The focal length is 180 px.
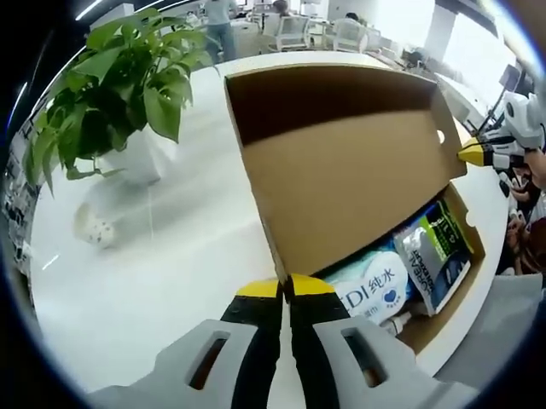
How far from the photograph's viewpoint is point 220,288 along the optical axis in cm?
21.3

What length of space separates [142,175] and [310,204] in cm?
31.4

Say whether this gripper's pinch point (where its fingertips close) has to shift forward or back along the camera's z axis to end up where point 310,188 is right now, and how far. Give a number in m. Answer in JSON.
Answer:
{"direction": "forward", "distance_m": 0.021}

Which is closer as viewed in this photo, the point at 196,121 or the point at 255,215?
the point at 255,215

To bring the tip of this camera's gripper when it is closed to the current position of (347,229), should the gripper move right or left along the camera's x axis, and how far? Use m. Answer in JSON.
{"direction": "right", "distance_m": 0.062}

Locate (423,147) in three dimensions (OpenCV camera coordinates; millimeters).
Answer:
(195, -69, 183)

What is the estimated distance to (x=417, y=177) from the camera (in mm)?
177

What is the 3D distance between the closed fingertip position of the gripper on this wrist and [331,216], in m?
0.06

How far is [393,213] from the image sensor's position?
0.17 metres

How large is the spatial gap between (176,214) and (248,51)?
9.767 feet

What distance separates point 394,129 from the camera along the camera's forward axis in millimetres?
171

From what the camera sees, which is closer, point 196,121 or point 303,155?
point 303,155

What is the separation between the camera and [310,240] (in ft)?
0.47

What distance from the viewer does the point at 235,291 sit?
0.21 metres

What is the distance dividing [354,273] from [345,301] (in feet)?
0.10

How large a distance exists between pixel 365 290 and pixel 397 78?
0.23 m

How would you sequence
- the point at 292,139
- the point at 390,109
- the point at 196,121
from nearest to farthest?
the point at 292,139 → the point at 390,109 → the point at 196,121

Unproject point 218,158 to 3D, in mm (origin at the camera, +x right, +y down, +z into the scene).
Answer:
(-116, -75, 322)

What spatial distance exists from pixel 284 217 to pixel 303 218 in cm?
1.5

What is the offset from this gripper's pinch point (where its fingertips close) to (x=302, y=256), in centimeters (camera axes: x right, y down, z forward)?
(2.1, -0.3, 1.9)

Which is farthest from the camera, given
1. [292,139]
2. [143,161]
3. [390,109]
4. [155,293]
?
[143,161]

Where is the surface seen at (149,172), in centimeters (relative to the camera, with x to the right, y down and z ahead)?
(-24.4, -4.8, 27.2)

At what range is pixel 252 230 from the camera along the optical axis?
10.05 inches

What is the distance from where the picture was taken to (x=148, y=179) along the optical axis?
0.929ft

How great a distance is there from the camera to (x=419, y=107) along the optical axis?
0.606 ft

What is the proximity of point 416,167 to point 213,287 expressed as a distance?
309mm

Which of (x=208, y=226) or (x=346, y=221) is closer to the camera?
(x=346, y=221)
